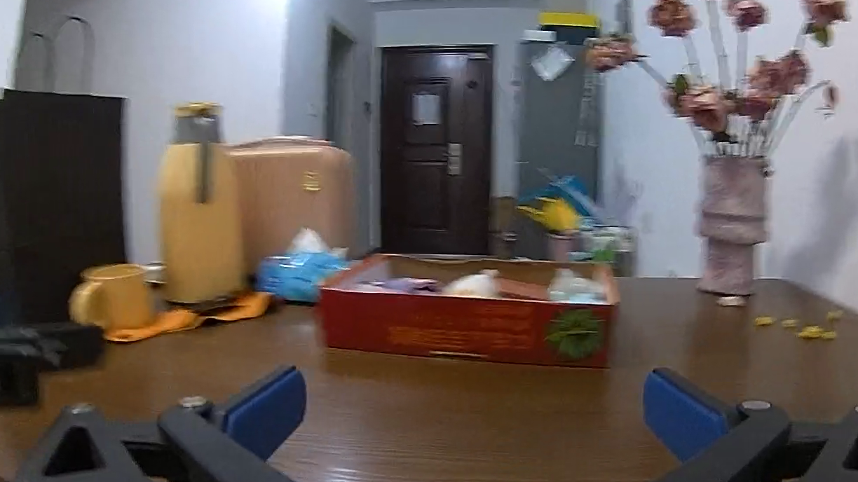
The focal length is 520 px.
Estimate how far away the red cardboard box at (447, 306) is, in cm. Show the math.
Physical span ≈ 31.8 cm
Edges: (320, 298), (614, 317)
Apparent span = √((614 − 320)² + (317 − 298)²) = 295 px
Depth = focal length × physical span ÷ apparent span = 520 × 31.8 ÷ 295 = 56.1 cm
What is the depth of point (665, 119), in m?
1.92
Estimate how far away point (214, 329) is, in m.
0.62
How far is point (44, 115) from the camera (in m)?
0.48
